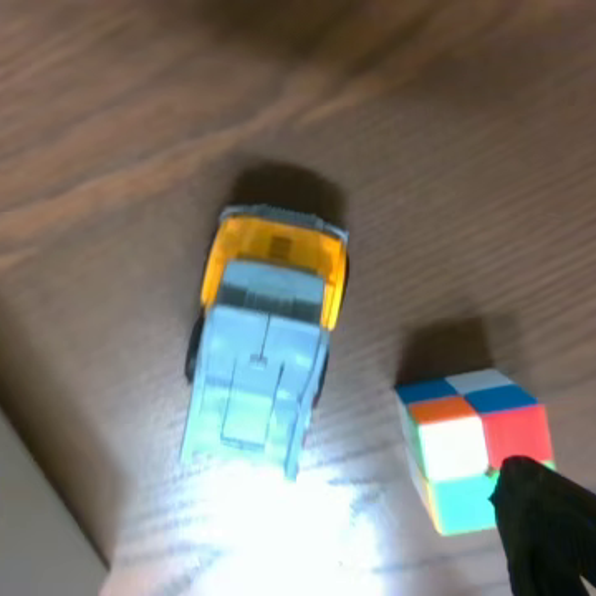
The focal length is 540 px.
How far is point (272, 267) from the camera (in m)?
0.198
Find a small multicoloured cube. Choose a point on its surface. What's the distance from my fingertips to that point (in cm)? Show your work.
Where the fingertips would meet: pixel (237, 493), depth ≈ 9.5 cm
Small multicoloured cube: pixel (472, 419), depth ≈ 21.4 cm
Forward = object depth - fingertip depth = 21.4 - 9.5 = 11.9 cm
Right of the fingertips ≈ 9.4 cm
Down from the fingertips ≈ 1.5 cm
Distance = sqrt(forward^2 + right^2 + down^2) = sqrt(11.9^2 + 9.4^2 + 1.5^2) = 15.2 cm
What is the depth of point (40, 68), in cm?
25.9
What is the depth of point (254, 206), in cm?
24.0
